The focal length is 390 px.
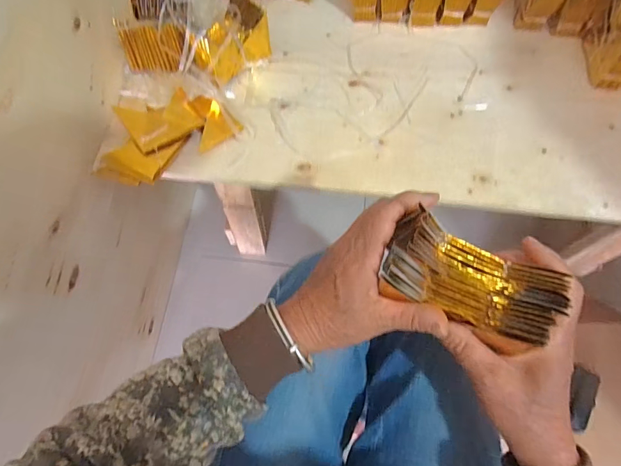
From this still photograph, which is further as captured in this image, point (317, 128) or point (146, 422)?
point (317, 128)

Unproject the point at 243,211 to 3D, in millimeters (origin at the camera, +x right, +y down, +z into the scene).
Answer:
(-124, -40, 715)

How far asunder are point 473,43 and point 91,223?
62.1 cm

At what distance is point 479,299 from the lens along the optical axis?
0.27 metres

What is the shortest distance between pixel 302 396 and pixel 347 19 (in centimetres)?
56.5

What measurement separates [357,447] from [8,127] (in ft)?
1.53

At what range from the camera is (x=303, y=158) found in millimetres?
513

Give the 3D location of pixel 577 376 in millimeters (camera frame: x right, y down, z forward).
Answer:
(464, 250, 686)

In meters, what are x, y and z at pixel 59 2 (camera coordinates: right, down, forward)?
(-0.275, -0.252, 0.420)

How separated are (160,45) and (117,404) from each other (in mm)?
468

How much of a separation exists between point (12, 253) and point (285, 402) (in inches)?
12.67

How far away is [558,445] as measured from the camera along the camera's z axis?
255 millimetres

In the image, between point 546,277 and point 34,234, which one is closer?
point 546,277

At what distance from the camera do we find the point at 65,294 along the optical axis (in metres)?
0.50

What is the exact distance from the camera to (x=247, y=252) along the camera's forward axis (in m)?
0.88

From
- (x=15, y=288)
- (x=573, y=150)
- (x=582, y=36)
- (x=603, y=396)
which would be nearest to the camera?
(x=15, y=288)

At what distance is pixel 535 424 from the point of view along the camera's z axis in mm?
256

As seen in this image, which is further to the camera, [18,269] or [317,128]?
[317,128]

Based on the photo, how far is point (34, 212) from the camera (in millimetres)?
425

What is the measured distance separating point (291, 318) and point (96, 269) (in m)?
0.41

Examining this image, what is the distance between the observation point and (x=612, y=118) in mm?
539

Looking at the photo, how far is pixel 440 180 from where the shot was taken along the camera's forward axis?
496 mm

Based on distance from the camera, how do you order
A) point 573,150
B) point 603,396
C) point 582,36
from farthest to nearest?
point 603,396
point 582,36
point 573,150
